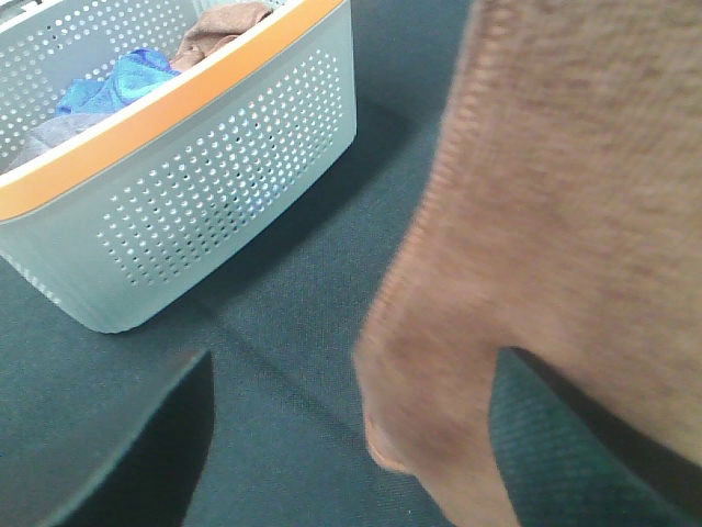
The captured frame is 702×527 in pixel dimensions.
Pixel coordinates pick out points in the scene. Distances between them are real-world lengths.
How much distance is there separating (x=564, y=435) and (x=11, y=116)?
594mm

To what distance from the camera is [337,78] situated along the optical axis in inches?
19.51

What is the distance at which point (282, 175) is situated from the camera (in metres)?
0.50

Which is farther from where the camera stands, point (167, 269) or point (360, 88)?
point (360, 88)

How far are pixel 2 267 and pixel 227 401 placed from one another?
26.9 cm

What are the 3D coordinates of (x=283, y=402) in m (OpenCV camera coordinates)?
(-0.051, 0.120, 0.417)

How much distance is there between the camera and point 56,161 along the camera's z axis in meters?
0.32

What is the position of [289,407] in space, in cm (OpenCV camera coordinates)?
(-4.7, 12.3, 41.4)

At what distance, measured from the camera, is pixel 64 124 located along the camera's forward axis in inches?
20.79

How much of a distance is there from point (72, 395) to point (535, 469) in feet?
1.40

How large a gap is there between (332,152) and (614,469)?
49.5cm

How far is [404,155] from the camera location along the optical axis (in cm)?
56.6

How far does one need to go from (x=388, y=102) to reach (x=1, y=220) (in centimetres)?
41.5

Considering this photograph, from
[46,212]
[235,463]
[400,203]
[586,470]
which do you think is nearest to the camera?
[586,470]

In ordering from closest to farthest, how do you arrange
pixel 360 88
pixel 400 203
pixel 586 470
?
1. pixel 586 470
2. pixel 400 203
3. pixel 360 88

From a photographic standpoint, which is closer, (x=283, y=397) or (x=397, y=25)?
(x=283, y=397)

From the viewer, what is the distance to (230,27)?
58.7 cm

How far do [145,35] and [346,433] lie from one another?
473 millimetres

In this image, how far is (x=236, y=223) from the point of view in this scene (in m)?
0.48

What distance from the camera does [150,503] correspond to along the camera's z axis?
0.290 feet

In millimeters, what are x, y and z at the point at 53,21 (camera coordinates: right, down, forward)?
(-282, -211, 525)

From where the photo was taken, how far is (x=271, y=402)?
41.8 cm

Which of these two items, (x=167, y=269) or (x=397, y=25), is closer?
(x=167, y=269)
